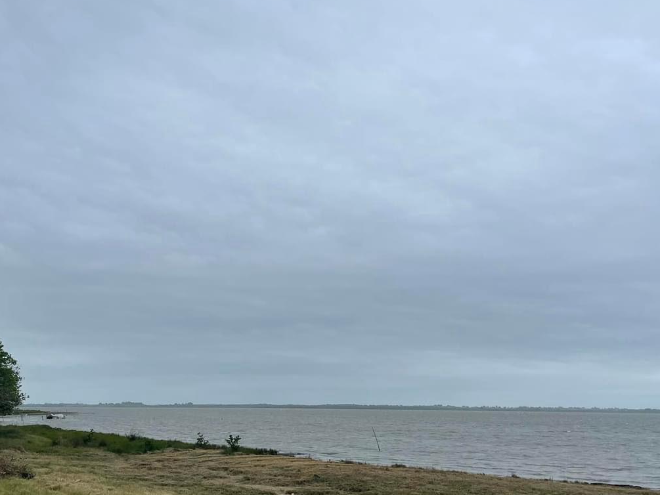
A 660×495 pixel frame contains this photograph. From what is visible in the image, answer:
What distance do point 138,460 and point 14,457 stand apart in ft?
37.0

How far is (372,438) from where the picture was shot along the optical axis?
78.3 meters

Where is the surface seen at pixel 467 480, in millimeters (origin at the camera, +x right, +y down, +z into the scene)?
(6629, 11315, 29923)

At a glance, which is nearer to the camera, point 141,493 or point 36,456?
point 141,493

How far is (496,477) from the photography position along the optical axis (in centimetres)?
3321

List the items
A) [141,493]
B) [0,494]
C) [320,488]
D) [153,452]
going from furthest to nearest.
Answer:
[153,452] → [320,488] → [141,493] → [0,494]

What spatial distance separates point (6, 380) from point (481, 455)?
41.0m

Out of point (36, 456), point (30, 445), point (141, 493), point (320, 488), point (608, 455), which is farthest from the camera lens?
point (608, 455)

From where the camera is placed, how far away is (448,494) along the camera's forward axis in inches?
970

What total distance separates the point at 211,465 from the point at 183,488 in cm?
1225

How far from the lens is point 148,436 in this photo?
72.2 m

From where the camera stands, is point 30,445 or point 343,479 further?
point 30,445

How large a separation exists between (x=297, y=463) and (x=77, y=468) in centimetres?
1420

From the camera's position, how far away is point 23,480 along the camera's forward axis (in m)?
18.9

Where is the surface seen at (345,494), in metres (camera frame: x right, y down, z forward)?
(0.60, 9.75, 24.00)

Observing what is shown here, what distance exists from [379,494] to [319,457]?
86.8 feet

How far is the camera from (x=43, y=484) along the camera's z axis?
18.3 m

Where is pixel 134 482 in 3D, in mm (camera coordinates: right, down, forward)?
(-7731, 9295, 23551)

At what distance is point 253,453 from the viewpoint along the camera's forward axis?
45950 mm

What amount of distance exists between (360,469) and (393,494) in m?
9.50

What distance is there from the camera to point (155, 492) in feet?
65.7

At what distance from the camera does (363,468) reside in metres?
34.4

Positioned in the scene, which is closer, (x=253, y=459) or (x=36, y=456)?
(x=36, y=456)
